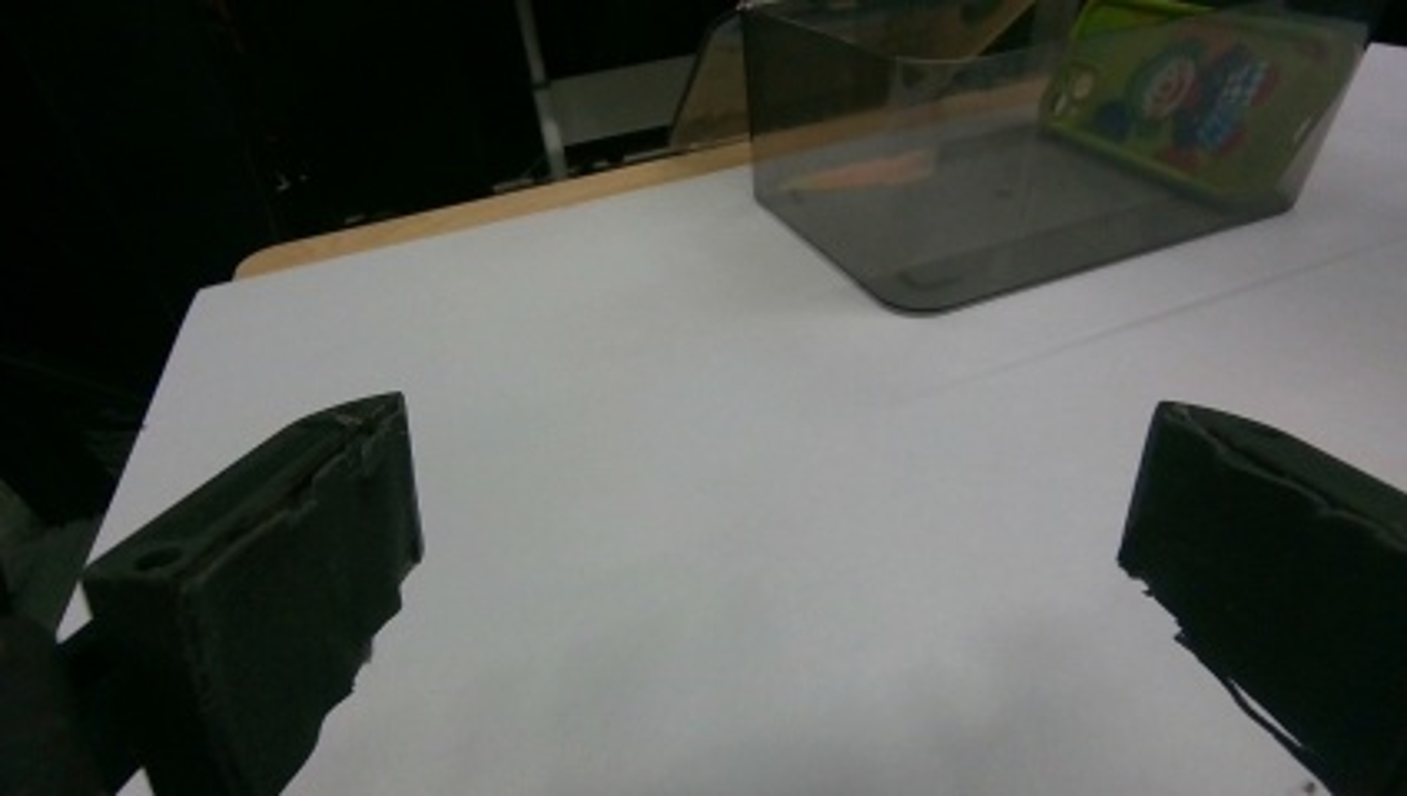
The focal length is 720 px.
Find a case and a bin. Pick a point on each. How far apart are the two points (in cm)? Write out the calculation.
Case: at (1196, 84), depth: about 27.4 cm
Bin: at (997, 213), depth: about 27.5 cm
Offset across the image: about 9.1 cm
Depth offset = 27.5 - 27.4 = 0.1 cm
Total distance = sqrt(offset across the image^2 + depth offset^2) = sqrt(9.1^2 + 0.1^2) = 9.1 cm
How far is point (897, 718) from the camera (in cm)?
16.5
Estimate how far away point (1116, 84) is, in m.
0.260
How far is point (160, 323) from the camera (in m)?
1.241
